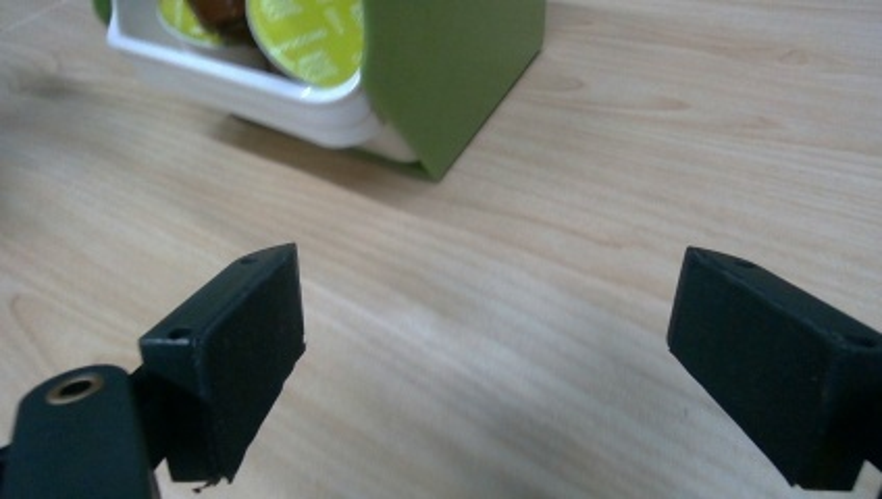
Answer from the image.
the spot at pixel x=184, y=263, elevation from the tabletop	0 cm
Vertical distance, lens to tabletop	14 cm
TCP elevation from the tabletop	4 cm
